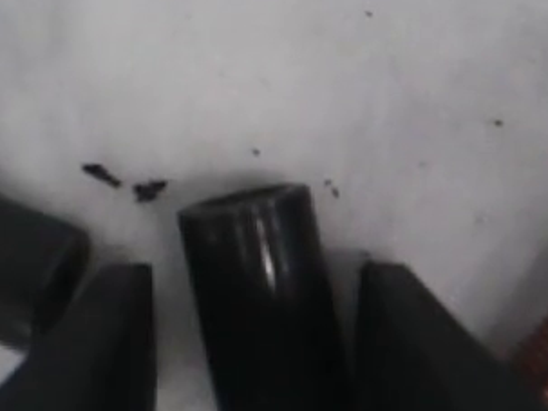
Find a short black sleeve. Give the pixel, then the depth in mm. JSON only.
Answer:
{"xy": [263, 328], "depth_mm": 109}

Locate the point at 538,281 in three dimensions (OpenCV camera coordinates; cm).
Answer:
(3.3, 0.9, 11.6)

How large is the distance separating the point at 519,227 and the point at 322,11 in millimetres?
37

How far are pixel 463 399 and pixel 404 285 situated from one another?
0.025m

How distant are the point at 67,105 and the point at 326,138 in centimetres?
3.3

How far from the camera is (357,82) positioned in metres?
0.112

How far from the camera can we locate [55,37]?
0.366 ft

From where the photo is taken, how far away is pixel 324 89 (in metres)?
0.112

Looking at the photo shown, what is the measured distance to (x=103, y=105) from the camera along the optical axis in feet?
0.368

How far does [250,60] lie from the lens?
0.111m

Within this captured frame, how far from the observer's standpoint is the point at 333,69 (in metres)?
0.111

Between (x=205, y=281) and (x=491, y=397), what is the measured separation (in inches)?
1.50

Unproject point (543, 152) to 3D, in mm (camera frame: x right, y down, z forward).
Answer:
(34, -7, 114)

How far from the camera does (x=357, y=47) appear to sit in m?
0.111

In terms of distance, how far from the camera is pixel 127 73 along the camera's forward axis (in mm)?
111
